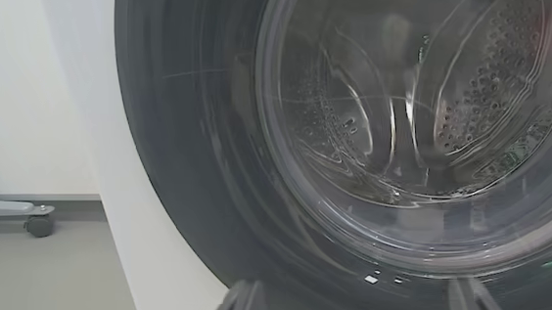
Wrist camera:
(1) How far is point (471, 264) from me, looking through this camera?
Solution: 39.6 centimetres.
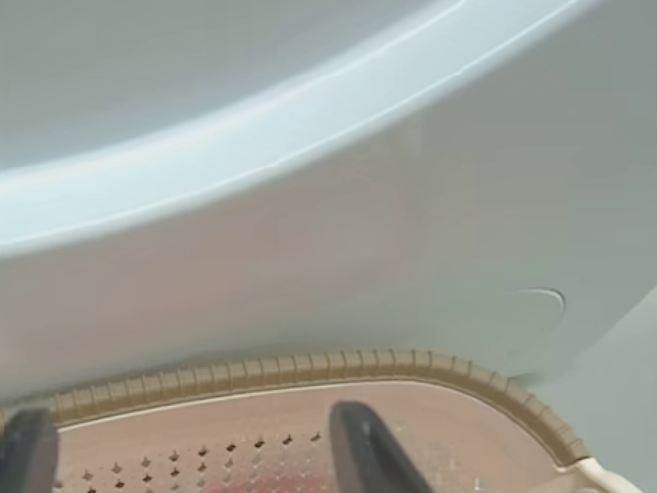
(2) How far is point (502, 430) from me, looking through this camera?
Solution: 24.2 centimetres.
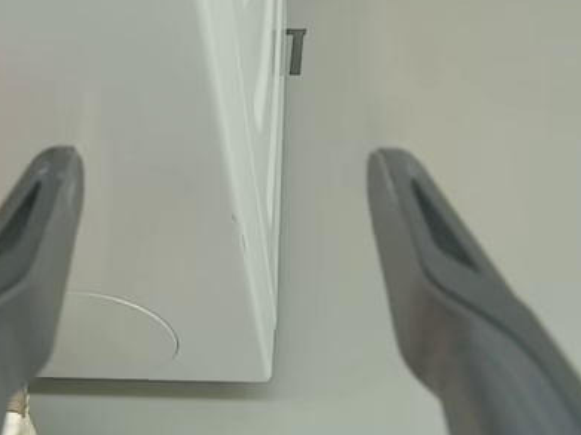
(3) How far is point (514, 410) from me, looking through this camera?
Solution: 7.3 centimetres.
